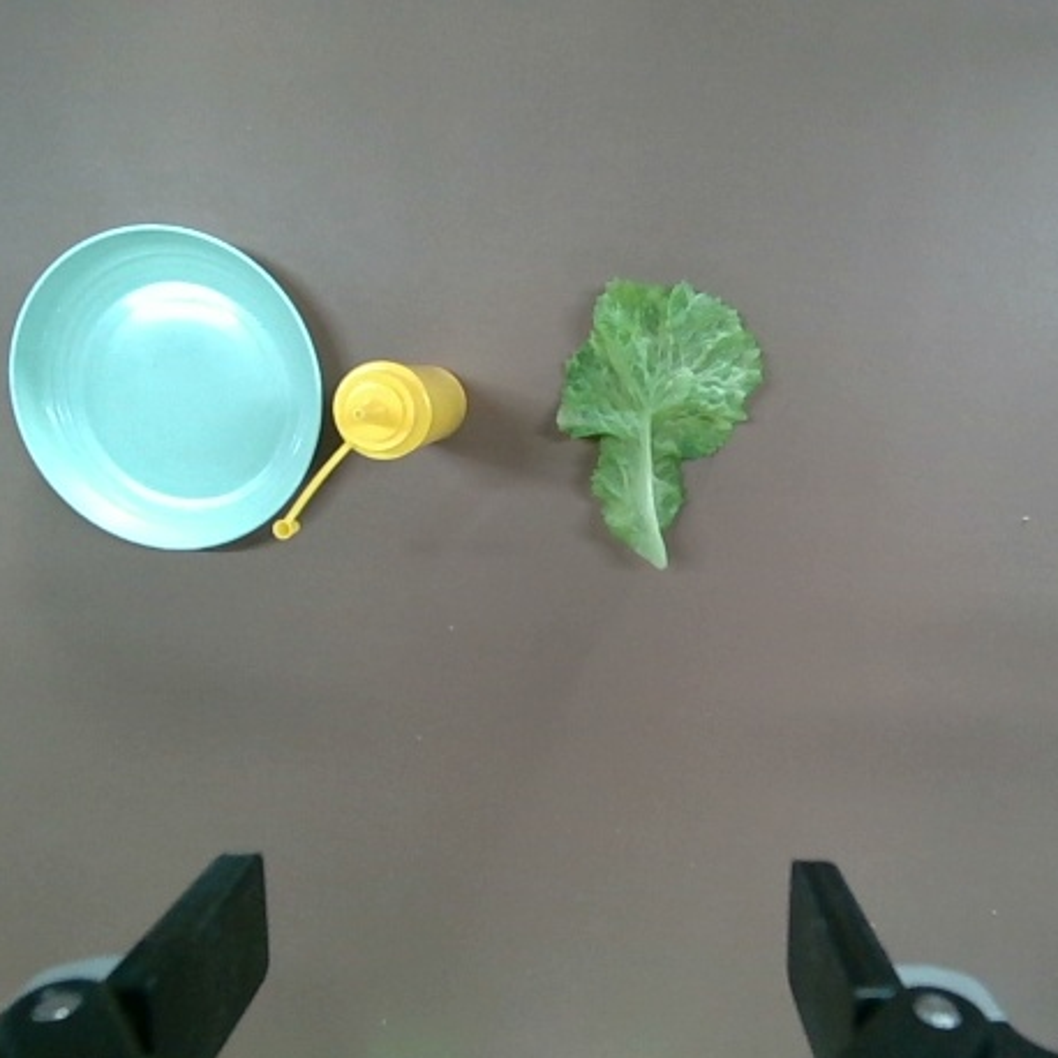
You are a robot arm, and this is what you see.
Is the breadth of the mint-green plate smaller than 10 cm? Yes or no? Answer: No
Please tell me the depth of the green lettuce leaf as seen from the camera. (in cm) Just the number. Answer: 54.7
Work out which of the mint-green plate and the yellow squeeze bottle is closer to the camera. Answer: yellow squeeze bottle
